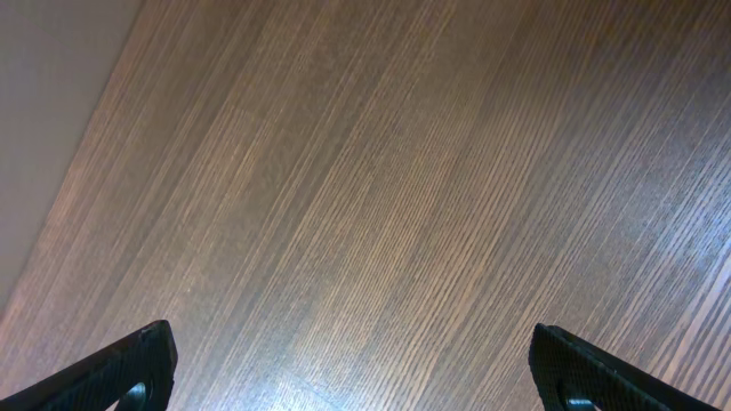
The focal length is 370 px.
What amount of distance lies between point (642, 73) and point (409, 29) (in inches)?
6.56

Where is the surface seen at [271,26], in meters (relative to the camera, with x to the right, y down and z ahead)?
(-0.080, -0.157, 0.326)

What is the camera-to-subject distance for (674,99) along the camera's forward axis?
242 mm

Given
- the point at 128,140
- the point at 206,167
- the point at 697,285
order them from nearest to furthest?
the point at 697,285, the point at 206,167, the point at 128,140

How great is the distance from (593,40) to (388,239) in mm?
202

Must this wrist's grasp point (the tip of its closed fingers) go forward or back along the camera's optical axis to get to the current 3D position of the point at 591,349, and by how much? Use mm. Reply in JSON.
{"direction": "back", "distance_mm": 19}

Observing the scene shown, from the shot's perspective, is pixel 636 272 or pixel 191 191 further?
pixel 191 191

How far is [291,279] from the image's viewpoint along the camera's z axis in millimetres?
296

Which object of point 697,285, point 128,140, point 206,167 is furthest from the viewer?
point 128,140

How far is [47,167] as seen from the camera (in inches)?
13.80

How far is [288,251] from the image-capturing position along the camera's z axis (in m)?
0.30

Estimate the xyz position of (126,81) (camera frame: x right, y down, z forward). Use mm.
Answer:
(-232, -120, 360)

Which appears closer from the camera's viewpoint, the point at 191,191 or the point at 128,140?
the point at 191,191

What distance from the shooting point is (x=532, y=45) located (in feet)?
0.88

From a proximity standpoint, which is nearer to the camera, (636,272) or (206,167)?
(636,272)

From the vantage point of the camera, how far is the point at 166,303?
12.69 inches

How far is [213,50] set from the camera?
33.9cm

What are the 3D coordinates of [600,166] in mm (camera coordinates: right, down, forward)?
(161, -26, 248)

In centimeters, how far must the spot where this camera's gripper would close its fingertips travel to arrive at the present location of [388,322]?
18.6

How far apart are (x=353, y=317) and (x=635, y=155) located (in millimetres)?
225

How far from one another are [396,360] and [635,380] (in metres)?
0.22

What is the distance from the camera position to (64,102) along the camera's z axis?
1.116 ft

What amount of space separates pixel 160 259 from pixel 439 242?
24.4cm

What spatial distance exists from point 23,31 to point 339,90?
10.02 inches

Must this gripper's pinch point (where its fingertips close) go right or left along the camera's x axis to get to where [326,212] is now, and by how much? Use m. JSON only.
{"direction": "left", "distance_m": 0.028}

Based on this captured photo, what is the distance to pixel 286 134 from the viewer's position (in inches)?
12.23

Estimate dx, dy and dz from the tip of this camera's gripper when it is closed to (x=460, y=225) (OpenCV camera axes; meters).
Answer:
(0.071, -0.019, 0.172)
